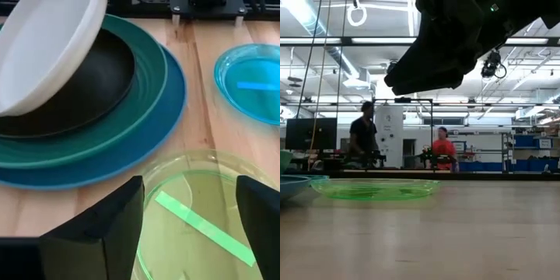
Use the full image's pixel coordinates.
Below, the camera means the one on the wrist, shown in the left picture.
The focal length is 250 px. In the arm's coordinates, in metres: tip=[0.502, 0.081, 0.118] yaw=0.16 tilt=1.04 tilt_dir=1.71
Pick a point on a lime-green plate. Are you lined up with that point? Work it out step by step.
Lime-green plate: pixel (194, 210)
Spot straight below the gripper: (178, 257)
Offset right in the picture ≈ 0.016 m
Offset up in the picture ≈ 0.040 m
Picture right, in the arm's axes = (cos(yaw), sin(yaw)) = (cos(0.16), sin(0.16)) = (0.987, 0.159)
Picture up, in the arm's axes = (-sin(yaw), cos(yaw)) = (-0.159, 0.987)
Move = offset right × picture right + offset up × picture up = 0.016 × (0.987, 0.159) + 0.040 × (-0.159, 0.987) = (0.009, 0.042) m
Goal = tip + move = (0.502, 0.081) + (0.009, 0.042) = (0.511, 0.123) m
Length of the move = √(0.009² + 0.042²) = 0.043 m
Lined up (within 0.02 m)? 0.043 ≥ 0.02, so no
